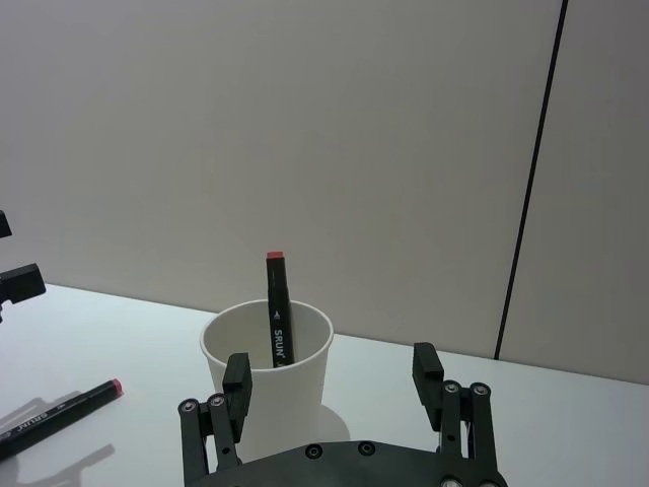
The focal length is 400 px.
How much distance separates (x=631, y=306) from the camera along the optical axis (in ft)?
1.165

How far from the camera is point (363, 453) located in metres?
0.103

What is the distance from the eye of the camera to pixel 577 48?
0.302 m

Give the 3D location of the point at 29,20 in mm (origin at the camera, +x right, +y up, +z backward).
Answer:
(-315, 240, -427)

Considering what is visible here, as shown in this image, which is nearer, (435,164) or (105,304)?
(435,164)

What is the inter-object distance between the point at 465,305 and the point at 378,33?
268mm

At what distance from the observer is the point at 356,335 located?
45.3 centimetres

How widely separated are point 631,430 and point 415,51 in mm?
359

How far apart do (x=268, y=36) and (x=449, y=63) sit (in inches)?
6.53

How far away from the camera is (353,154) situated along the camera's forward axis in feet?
1.255

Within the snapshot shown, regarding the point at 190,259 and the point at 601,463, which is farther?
the point at 190,259

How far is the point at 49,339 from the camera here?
450 millimetres

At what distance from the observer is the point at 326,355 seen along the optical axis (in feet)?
0.821

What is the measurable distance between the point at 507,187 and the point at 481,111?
0.231ft

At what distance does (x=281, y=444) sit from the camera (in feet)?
0.823

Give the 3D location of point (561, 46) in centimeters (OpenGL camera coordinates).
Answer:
(18.4, 15.3, -30.5)

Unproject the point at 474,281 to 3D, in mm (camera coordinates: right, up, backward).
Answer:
(148, -37, -390)

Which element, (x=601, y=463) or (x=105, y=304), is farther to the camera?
(x=105, y=304)

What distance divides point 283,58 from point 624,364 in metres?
0.432

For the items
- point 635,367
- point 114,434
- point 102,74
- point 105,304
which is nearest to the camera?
point 114,434

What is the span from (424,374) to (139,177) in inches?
16.67

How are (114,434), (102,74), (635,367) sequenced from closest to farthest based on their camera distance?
1. (114,434)
2. (635,367)
3. (102,74)

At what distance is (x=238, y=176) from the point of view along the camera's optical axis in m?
0.426
